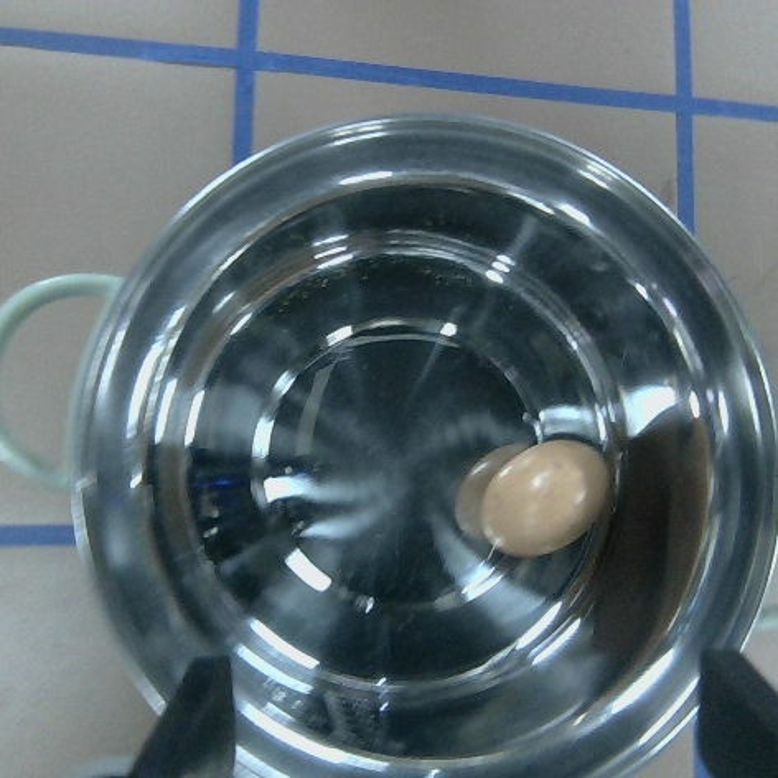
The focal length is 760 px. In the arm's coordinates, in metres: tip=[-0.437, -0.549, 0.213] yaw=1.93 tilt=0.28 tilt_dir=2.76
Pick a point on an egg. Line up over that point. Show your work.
Egg: at (544, 498)
Going straight down, the gripper lands at: (353, 568)
Offset right in the image ≈ 0.075 m
Offset up in the image ≈ 0.029 m
Image right, in the arm's axes = (cos(yaw), sin(yaw)) = (cos(1.93), sin(1.93)) = (-0.352, 0.936)
Image up, in the arm's axes = (-sin(yaw), cos(yaw)) = (-0.936, -0.352)
Move = offset right × image right + offset up × image up = 0.075 × (-0.352, 0.936) + 0.029 × (-0.936, -0.352) = (-0.054, 0.060) m
New position = tip + move = (-0.437, -0.549) + (-0.054, 0.060) = (-0.491, -0.489) m
Length of the move = √((-0.054)² + 0.060²) = 0.081 m
Lined up before moving (within 0.02 m)? 0.081 ≥ 0.02, so no
